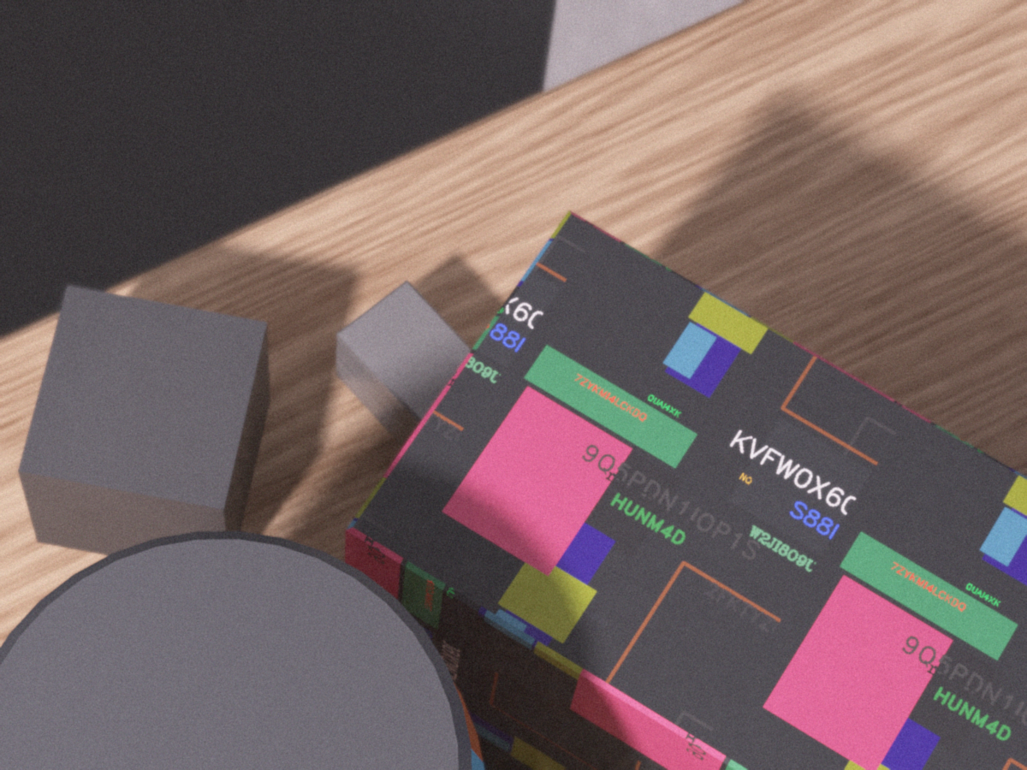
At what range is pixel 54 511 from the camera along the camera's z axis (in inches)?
20.05

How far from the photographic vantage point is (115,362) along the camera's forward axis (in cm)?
50.2

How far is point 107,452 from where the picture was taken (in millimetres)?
496

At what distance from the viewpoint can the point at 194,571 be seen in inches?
15.89

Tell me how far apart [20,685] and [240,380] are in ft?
0.385

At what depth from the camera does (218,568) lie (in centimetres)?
40.4

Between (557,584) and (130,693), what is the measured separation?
0.255 ft

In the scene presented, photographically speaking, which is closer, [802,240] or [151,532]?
[151,532]

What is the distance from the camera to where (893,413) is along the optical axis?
45.8 cm

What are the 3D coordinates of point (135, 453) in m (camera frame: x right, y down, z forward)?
(-0.066, 0.012, 0.496)

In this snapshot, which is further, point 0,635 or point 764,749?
point 0,635

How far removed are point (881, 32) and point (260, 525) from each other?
16.6cm

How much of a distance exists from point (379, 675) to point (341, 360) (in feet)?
0.468

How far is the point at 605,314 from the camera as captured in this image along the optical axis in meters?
0.462

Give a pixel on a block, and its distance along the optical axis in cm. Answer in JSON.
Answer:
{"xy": [144, 423], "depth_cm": 49.8}

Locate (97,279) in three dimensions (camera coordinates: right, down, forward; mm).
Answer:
(-168, -43, 1139)

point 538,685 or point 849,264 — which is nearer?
point 538,685

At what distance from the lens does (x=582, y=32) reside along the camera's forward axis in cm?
134.9
